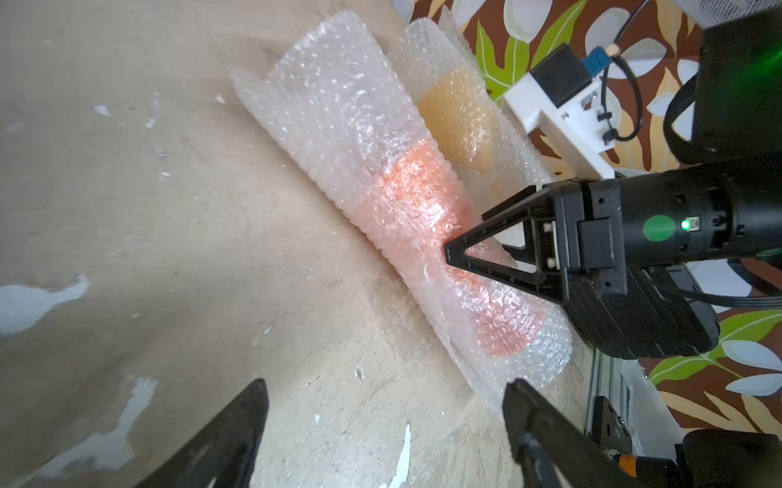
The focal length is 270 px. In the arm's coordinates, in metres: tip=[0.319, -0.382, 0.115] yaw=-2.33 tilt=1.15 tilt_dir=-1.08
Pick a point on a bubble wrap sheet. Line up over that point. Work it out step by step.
Bubble wrap sheet: at (332, 105)
Spot straight below the gripper: (293, 411)
Error right in the picture: about -0.031 m, ignoring height (the point only appears right of the landing spot because of the viewpoint)
Error up in the picture: about 0.166 m
Picture right, in the arm's axes = (cos(yaw), sin(yaw)) = (cos(-2.33), sin(-2.33)) = (-0.688, -0.725)
Picture up, in the arm's axes = (-sin(yaw), cos(yaw)) = (0.725, -0.688)
Move = error right * picture right + error up * picture up = -0.031 * (-0.688, -0.725) + 0.166 * (0.725, -0.688) = (0.142, -0.092) m
Goal = tip + move = (0.319, -0.382) + (0.142, -0.092) = (0.461, -0.474) m
Length of the move = sqrt(0.142^2 + (-0.092)^2) = 0.169 m
Lined up already (within 0.02 m)? 0.169 >= 0.02, so no
